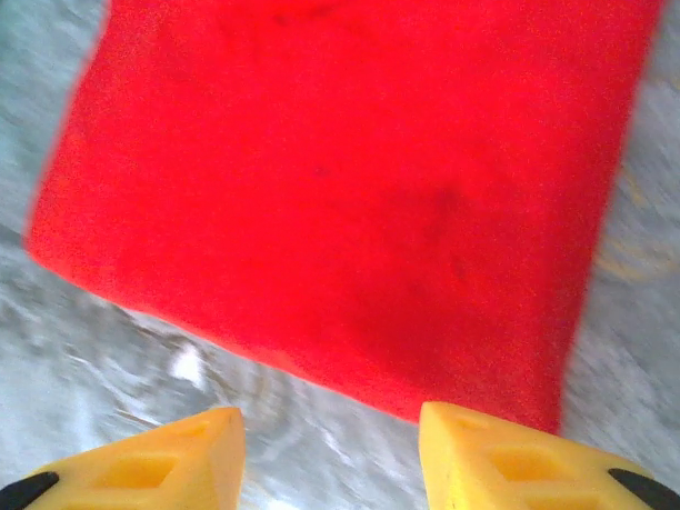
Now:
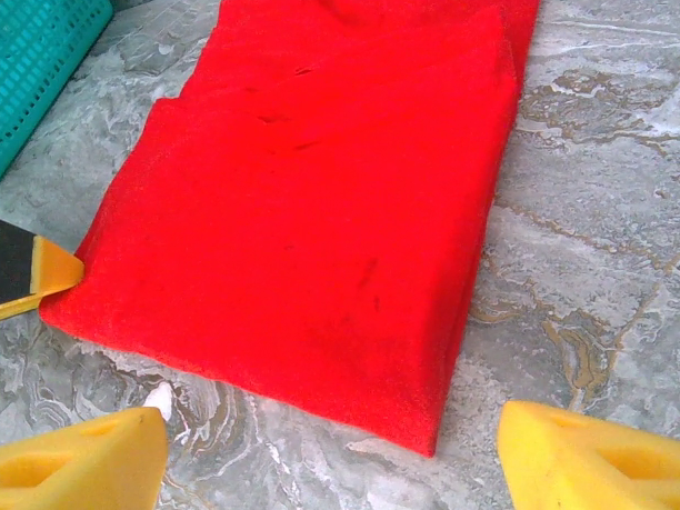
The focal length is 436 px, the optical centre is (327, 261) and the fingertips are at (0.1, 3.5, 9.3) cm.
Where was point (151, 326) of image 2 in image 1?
[160, 285]
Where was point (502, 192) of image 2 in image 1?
[655, 60]
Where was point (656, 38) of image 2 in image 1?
out of view
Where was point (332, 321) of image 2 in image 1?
[393, 287]
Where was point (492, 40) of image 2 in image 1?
out of view
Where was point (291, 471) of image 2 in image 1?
[353, 463]
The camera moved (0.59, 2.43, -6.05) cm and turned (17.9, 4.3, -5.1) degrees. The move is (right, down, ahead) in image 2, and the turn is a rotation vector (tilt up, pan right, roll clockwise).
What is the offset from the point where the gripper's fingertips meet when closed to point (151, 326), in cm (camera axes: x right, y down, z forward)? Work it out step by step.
Same point in image 1: (160, 285)
Lens distortion: small
Corrected for the turn = (160, 285) rotated by (-17.9, -4.3, 5.1) degrees = (101, 413)
Parallax in y = 413 - 326 = 87 px
Pixels from centre = 413 - 261 = 152 px
Depth = (focal length * move down - pixels from centre * move ahead) / parallax = (436 * 2.43 - 152 * (-6.05)) / 87 = (1059.48 - (-919.6)) / 87 = 1979.08 / 87 = 22.7 cm
Right of the camera = (x - centre x) * depth / focal length = (151 - 327) * 22.7 / 436 = -9.2 cm
Down from the camera = (y - centre y) * depth / focal length = (326 - 261) * 22.7 / 436 = 3.4 cm
Offset = (right, down, depth) - fingertips = (-9.2, 3.4, 22.7) - (0.1, 3.5, 9.3) = (-9.3, -0.1, 13.4) cm
Is that point where the fingertips would close? no
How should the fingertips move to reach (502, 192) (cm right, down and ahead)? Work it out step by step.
Same point in image 1: (655, 60)
Lens distortion: small
Corrected for the turn = (655, 60) rotated by (-17.9, -4.3, 5.1) degrees = (593, 238)
Parallax in x = 593 - 502 = 91 px
Pixels from centre = 593 - 327 = 266 px
Depth = (focal length * move right - pixels from centre * move ahead) / parallax = (436 * 0.59 - 266 * (-6.05)) / 91 = (257.24 - (-1609.3)) / 91 = 1866.54 / 91 = 20.5 cm
Right of the camera = (x - centre x) * depth / focal length = (502 - 327) * 20.5 / 436 = 8.2 cm
Down from the camera = (y - centre y) * depth / focal length = (192 - 261) * 20.5 / 436 = -3.2 cm
Offset = (right, down, depth) - fingertips = (8.2, -3.2, 20.5) - (0.1, 3.5, 9.3) = (8.1, -6.7, 11.2) cm
Is that point where the fingertips would close? no
